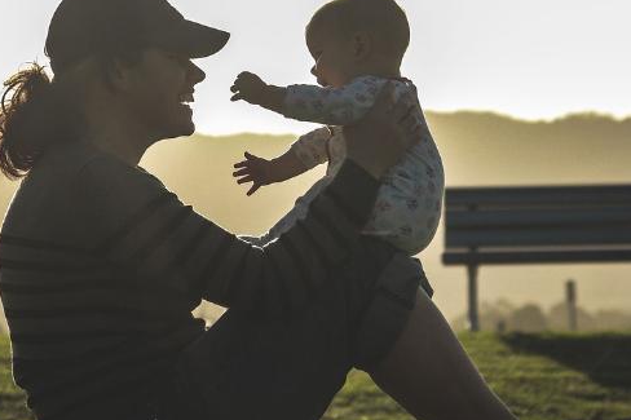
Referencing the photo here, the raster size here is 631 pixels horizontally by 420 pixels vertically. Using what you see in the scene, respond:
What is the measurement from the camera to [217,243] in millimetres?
6160

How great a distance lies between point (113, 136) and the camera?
661 centimetres

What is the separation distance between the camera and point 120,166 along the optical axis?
6.29 metres

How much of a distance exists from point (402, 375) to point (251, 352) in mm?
430

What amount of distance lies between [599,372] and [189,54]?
883 centimetres

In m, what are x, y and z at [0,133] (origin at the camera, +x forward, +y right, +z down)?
(6.97, -0.85, -0.21)

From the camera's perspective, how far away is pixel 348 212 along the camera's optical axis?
20.6ft

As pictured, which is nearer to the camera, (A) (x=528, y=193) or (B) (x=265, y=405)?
(B) (x=265, y=405)

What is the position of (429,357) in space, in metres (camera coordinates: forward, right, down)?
(6.41, 0.29, 0.37)

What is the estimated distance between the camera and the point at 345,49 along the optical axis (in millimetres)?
7619

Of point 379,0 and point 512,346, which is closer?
point 379,0

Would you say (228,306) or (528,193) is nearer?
(228,306)

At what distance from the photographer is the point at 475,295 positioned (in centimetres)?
1940

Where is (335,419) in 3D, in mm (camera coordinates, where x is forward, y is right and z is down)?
(13405, 105, 1093)

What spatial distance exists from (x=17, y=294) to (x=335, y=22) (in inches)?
66.6

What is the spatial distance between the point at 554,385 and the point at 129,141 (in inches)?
322

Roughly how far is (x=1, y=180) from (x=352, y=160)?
1.10 meters

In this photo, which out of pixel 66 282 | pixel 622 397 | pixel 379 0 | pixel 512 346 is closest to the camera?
pixel 66 282

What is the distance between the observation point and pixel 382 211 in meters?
6.66

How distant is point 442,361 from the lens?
6.43 m

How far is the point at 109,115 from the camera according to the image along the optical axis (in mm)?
6630

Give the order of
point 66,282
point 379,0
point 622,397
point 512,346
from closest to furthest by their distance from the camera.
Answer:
point 66,282, point 379,0, point 622,397, point 512,346

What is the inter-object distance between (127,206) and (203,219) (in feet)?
0.63
